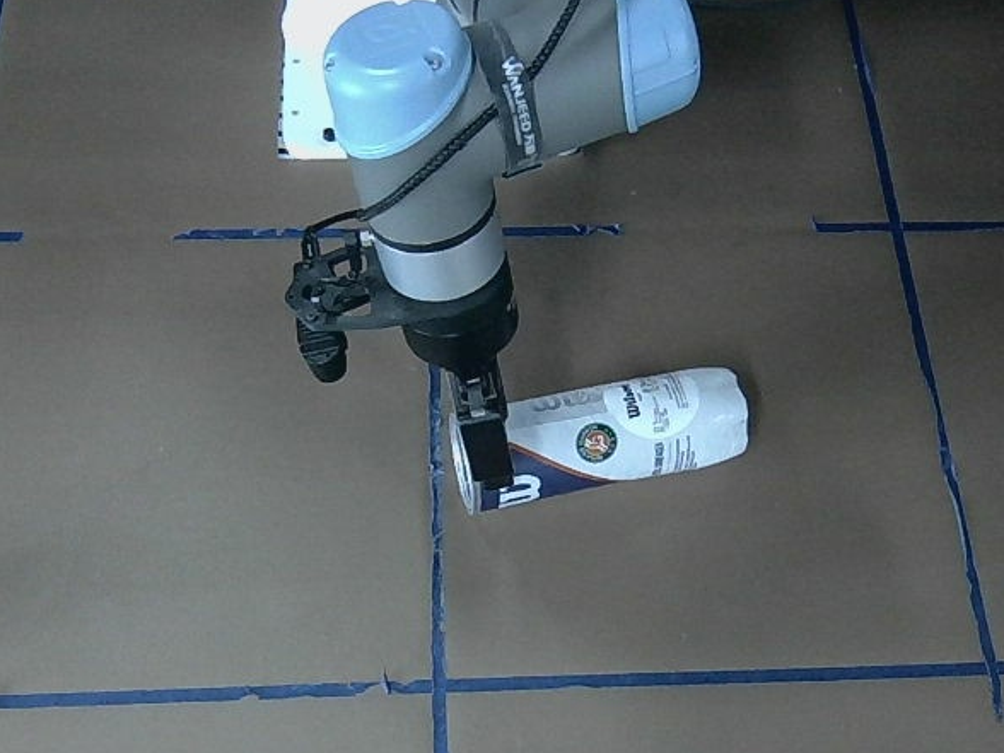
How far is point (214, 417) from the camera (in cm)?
91.2
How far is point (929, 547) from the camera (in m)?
0.893
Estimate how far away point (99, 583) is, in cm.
85.2
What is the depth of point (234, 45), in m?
1.069
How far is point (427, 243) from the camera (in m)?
0.657
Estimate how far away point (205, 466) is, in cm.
89.5
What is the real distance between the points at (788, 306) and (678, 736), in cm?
38.2
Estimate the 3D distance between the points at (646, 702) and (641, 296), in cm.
34.8
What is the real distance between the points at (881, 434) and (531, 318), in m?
0.295
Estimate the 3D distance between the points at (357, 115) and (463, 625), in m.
0.379
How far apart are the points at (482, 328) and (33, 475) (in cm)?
38.6
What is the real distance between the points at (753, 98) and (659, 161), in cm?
11.8
